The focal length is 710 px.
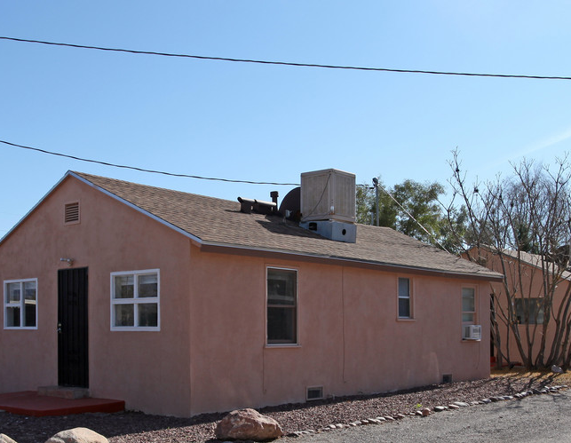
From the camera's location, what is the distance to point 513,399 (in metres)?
13.6

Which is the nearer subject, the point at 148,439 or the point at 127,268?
the point at 148,439

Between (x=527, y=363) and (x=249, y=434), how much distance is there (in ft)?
45.6

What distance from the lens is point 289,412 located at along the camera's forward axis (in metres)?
11.6

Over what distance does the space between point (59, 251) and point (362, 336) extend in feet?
20.2

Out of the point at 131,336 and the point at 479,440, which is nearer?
the point at 479,440

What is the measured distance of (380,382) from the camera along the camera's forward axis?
48.1ft

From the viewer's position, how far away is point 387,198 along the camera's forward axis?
44.6 metres

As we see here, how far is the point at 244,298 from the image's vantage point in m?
12.0

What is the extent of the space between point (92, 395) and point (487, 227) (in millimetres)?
13338

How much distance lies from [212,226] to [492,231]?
38.7ft

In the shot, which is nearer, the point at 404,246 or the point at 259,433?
the point at 259,433

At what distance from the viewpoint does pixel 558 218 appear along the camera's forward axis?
793 inches

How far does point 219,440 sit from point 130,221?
4.60m

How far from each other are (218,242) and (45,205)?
15.8 ft

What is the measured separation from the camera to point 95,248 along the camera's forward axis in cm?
1300

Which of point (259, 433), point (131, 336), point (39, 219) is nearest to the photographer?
point (259, 433)

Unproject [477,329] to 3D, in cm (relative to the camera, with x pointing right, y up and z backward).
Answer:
(487, -275, -1766)

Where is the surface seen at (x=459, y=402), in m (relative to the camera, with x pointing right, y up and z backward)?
(3.22, -3.35, -12.83)

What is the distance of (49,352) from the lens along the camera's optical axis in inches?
538

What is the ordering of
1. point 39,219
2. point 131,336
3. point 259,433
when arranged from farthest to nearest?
point 39,219
point 131,336
point 259,433

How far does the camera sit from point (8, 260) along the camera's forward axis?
49.5 feet

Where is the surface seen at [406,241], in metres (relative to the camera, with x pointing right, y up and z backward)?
(3.37, -0.57, -19.56)
